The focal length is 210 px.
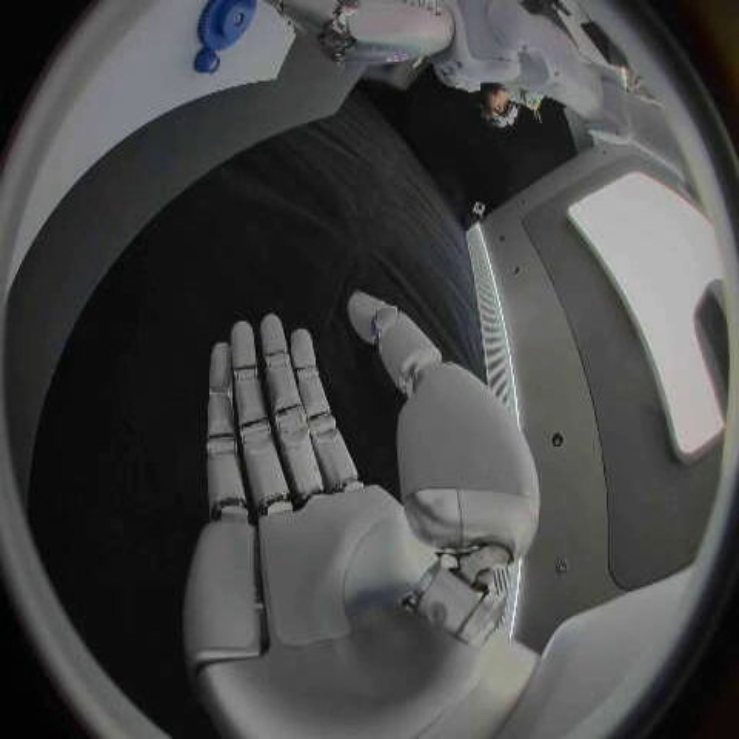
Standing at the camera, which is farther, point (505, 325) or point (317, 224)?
point (505, 325)

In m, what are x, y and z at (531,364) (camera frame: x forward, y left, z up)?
(1.382, -1.393, 0.027)

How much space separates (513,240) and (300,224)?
99.00 inches

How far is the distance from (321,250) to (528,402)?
1.672 metres

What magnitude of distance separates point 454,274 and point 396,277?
0.993 meters

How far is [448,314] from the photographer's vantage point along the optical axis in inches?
55.41

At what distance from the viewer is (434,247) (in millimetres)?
1559

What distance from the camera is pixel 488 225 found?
2.403 metres

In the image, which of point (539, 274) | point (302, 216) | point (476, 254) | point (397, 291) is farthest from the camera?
point (476, 254)

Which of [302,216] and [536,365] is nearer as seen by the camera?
[302,216]

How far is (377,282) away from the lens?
94.6cm

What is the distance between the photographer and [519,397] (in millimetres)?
1387

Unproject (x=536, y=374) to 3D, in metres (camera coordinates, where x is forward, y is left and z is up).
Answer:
(1.320, -1.387, -0.044)

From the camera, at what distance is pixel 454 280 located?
1.685 m

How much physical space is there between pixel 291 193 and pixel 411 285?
0.750 meters

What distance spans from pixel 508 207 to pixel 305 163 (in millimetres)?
2856

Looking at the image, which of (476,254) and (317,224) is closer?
(317,224)

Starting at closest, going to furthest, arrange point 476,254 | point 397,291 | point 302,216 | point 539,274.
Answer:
point 302,216, point 397,291, point 539,274, point 476,254

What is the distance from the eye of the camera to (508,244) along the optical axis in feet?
6.502

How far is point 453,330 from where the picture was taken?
1.405 m

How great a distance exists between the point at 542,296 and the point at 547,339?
0.386 metres

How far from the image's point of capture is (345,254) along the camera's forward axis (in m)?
0.844

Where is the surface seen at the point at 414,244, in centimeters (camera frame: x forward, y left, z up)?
(131.8, -35.4, 69.4)
